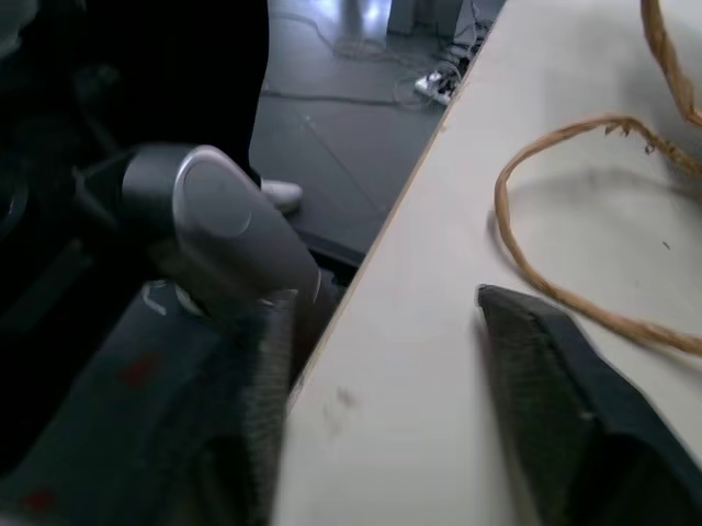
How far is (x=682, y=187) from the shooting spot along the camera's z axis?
0.523ft

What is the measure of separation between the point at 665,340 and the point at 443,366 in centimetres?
5.8

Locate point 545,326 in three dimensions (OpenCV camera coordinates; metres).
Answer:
(0.035, 0.011, 0.076)

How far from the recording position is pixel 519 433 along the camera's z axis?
3.31 inches

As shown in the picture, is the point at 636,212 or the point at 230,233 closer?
the point at 636,212

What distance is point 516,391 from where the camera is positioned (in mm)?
85

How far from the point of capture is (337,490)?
0.279 ft

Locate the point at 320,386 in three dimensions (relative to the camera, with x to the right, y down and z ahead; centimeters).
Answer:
(-0.6, 2.9, 10.0)

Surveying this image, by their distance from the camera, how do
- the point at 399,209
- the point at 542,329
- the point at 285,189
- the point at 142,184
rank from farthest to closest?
the point at 285,189, the point at 142,184, the point at 399,209, the point at 542,329

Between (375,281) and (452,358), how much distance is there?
0.030 m

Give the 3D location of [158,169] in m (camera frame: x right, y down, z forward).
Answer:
(-0.123, -0.060, 0.279)

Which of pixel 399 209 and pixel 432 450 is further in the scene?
pixel 399 209

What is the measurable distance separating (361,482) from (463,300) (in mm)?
56

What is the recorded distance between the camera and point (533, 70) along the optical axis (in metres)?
0.218

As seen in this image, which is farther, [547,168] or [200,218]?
[200,218]

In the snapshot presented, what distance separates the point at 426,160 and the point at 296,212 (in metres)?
0.901

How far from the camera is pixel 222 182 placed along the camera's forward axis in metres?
0.301

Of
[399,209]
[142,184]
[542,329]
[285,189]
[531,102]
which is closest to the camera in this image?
[542,329]

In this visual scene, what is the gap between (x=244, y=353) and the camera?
7.5 centimetres

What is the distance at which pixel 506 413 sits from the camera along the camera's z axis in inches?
3.73

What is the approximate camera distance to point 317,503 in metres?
0.083

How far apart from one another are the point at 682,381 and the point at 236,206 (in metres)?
0.264

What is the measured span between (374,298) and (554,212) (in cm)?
7.3
